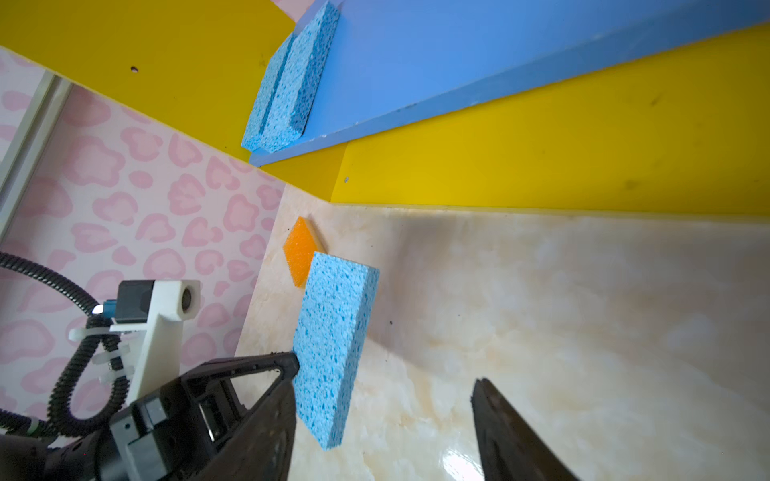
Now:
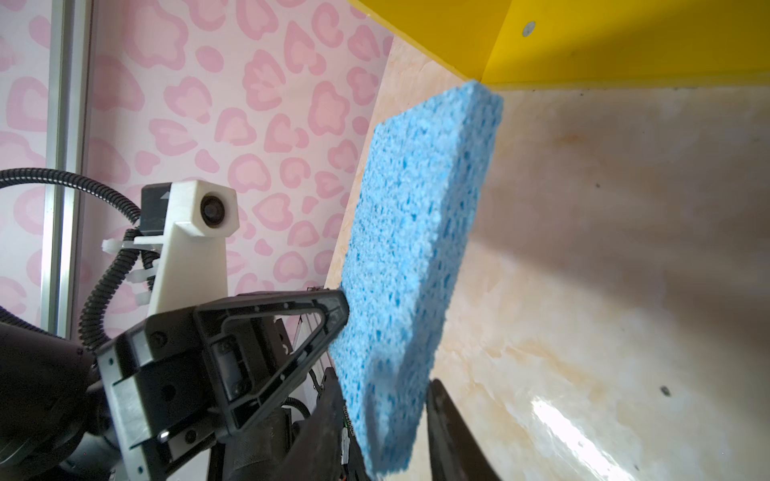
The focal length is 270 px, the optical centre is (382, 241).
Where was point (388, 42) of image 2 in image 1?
hidden
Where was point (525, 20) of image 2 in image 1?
[345, 175]
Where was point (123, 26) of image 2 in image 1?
[66, 157]
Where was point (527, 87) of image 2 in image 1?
[349, 205]
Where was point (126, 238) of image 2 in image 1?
moved
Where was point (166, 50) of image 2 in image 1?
[102, 173]
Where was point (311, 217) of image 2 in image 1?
[222, 299]
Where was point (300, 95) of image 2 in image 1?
[217, 203]
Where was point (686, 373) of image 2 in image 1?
[393, 312]
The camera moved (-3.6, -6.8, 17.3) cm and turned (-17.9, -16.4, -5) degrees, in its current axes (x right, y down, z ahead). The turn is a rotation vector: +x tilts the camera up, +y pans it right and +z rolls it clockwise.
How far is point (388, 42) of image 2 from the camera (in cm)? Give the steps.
In image 1: hidden, so can't triangulate
Estimated depth ≈ 51.8 cm
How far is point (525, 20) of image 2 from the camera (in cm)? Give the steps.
In image 1: (345, 175)
Lens distortion: small, but non-square pixels can throw off triangulation
Estimated depth ≈ 20.5 cm
